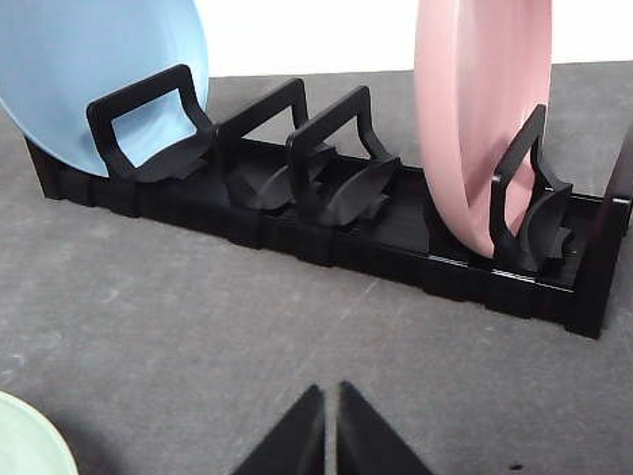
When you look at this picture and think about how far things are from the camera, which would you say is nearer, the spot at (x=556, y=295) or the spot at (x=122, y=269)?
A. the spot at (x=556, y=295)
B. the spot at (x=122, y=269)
A. the spot at (x=556, y=295)
